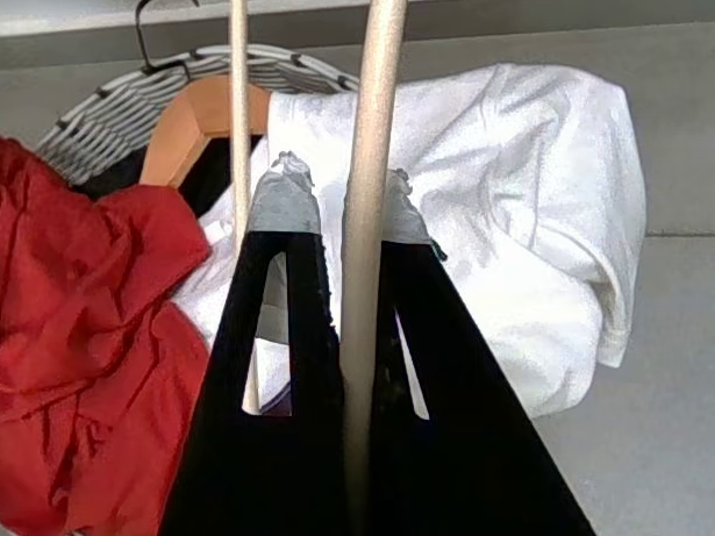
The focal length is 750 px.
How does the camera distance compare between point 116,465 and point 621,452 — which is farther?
point 621,452

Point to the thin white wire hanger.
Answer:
(372, 85)

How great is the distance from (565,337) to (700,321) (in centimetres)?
48.4

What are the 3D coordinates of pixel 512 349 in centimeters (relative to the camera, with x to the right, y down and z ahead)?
(6.5, 3.4, 33.7)

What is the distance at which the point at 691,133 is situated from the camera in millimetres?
813

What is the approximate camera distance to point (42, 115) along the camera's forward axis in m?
0.972

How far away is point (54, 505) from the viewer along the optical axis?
0.419m

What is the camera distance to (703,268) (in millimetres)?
771

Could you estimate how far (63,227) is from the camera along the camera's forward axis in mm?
433

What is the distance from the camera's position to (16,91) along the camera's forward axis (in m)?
0.998

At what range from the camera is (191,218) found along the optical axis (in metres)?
0.452

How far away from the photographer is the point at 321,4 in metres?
0.870

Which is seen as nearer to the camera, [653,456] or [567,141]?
[567,141]

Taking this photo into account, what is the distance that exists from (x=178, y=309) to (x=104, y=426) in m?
0.078

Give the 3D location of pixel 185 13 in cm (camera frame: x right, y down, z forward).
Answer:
(-21.1, -31.2, 88.7)

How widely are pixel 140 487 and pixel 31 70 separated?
0.780 meters

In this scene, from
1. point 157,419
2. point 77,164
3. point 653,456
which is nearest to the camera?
point 157,419

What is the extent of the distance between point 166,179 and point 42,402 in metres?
0.158
